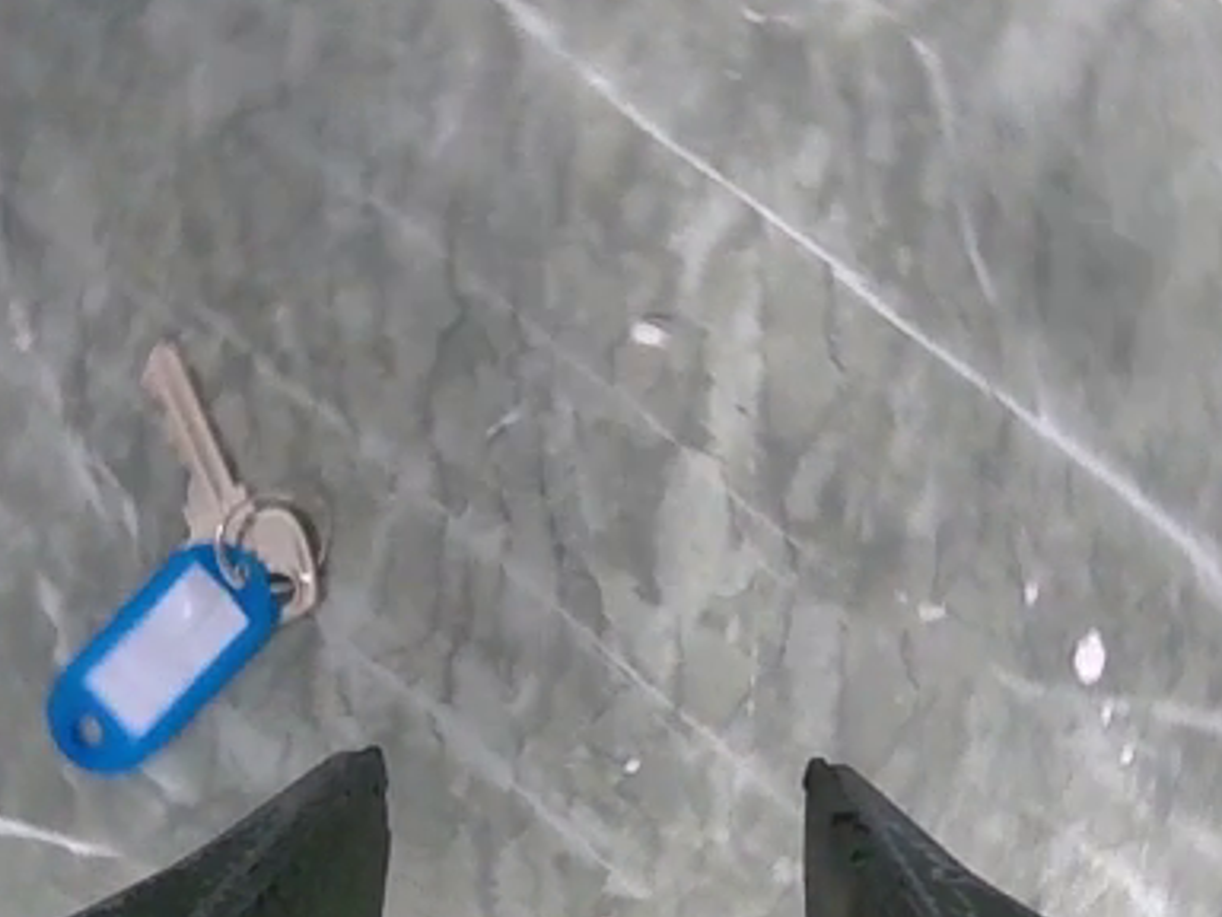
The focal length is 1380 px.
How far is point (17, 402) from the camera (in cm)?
24.1
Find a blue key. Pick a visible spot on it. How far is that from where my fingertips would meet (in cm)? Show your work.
Where the fingertips would meet: pixel (592, 785), depth ≈ 14.9 cm
Blue key: pixel (189, 632), depth ≈ 23.8 cm
Ahead = object depth − fingertip depth = 23.8 − 14.9 = 8.9 cm
Right of the fingertips ≈ -7.3 cm
Down from the fingertips ≈ -1.6 cm
Distance = √(ahead² + right² + down²) = √(8.9² + (-7.3)² + (-1.6)²) = 11.6 cm
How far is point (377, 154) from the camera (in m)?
0.24
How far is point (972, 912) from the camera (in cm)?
10.0
